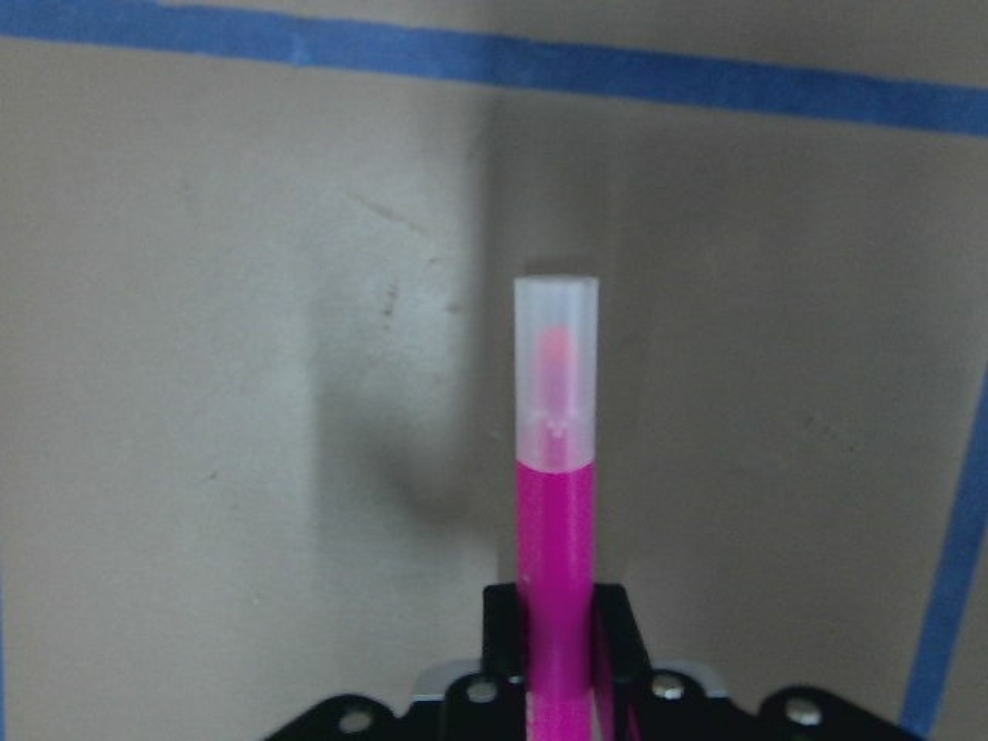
In this image, is the pale translucent cap at <553, 304> narrower than 1.1 inches? (Y/N) Y
distance from camera to the pale translucent cap at <553, 304>? No need to be exact. Tell me briefly. The range from the camera to the pale translucent cap at <553, 304> is 5 inches.
